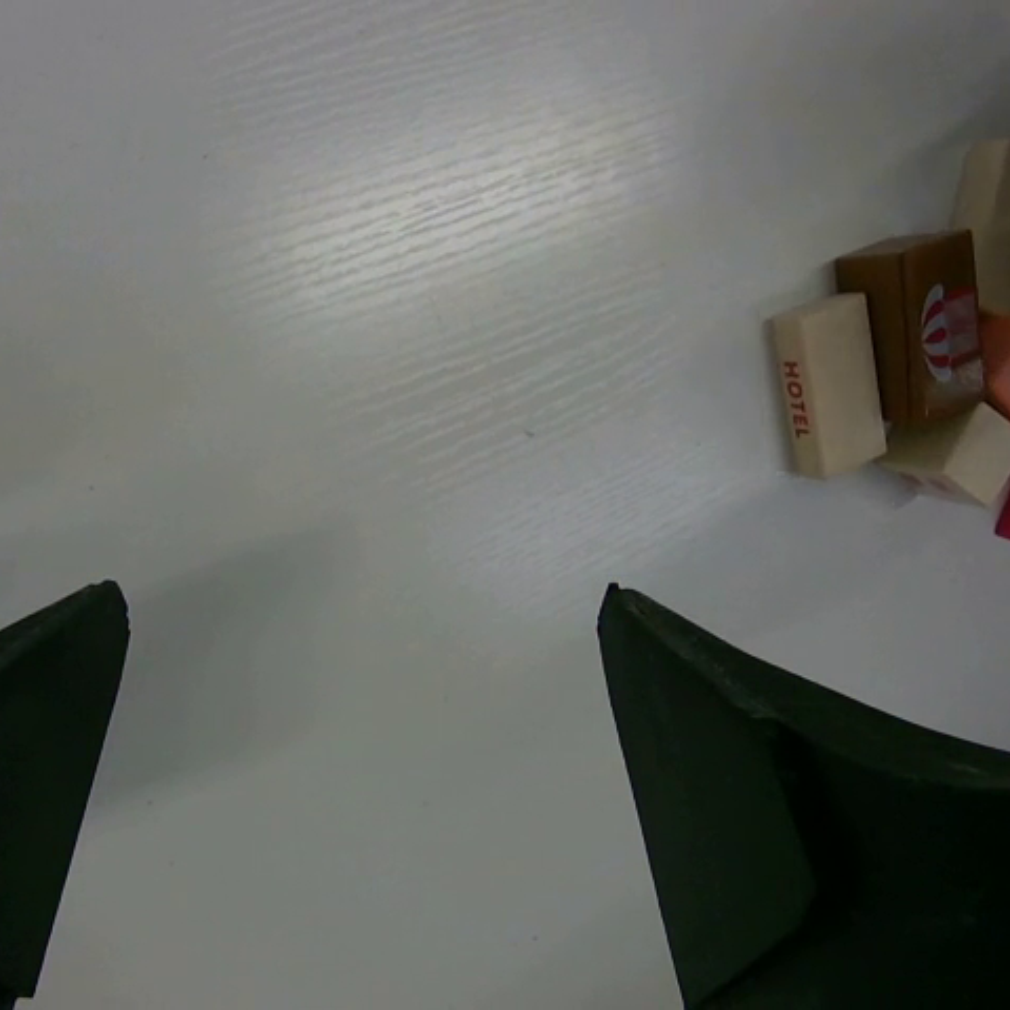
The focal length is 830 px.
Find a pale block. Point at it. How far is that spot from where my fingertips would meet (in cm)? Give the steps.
Where the fingertips would meet: at (359, 608), depth ~ 14.9 cm
Pale block: at (821, 337), depth ~ 27.7 cm
Forward = object depth - fingertip depth = 27.7 - 14.9 = 12.8 cm
Right of the fingertips ~ 15.1 cm
Down from the fingertips ~ -7.5 cm
Distance = sqrt(forward**2 + right**2 + down**2) = sqrt(12.8**2 + 15.1**2 + (-7.5)**2) = 21.2 cm
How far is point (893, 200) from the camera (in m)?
0.291
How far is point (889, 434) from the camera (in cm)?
30.9
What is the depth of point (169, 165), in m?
0.220
